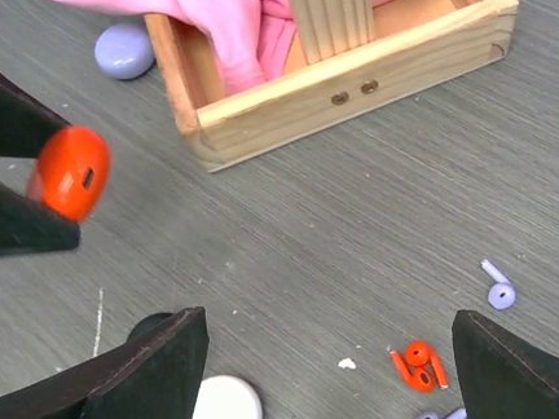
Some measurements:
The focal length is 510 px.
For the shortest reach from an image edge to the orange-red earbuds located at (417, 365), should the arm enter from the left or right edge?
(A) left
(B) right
(B)
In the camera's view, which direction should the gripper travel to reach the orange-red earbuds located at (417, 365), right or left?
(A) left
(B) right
(B)
